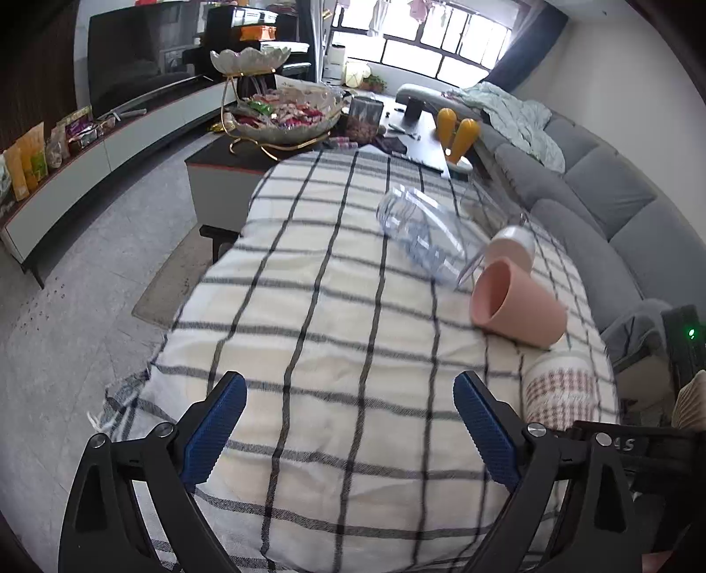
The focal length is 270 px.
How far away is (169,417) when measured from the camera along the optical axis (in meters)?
0.159

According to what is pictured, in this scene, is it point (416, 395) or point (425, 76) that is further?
point (425, 76)

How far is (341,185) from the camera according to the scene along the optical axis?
0.380 metres

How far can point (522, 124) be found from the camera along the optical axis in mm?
1469

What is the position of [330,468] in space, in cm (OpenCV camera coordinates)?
(-1.4, 12.1, 16.7)

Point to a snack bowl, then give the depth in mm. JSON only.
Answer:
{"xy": [287, 115], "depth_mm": 550}

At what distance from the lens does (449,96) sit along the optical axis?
2.004 m

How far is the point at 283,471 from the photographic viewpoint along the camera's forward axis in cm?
15.9

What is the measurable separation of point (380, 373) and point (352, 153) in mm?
418

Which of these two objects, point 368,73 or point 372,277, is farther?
point 368,73

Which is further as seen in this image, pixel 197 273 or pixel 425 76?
pixel 425 76

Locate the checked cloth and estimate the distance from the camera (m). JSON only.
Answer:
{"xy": [331, 309], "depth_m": 0.249}

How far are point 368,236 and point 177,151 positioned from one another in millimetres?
1810

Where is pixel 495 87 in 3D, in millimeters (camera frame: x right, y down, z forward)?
(1469, -2140, 1797)

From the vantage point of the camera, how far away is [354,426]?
0.190 metres

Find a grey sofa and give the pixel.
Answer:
(596,199)

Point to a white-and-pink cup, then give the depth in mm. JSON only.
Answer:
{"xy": [514, 245], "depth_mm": 282}

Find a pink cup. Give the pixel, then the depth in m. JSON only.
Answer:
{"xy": [516, 309], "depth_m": 0.225}

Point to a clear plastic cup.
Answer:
(424,229)

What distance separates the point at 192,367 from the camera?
18.9cm

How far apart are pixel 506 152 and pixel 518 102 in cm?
119.1

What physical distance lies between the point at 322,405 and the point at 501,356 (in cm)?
19.3

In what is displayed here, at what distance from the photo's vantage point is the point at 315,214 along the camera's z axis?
32.6 centimetres
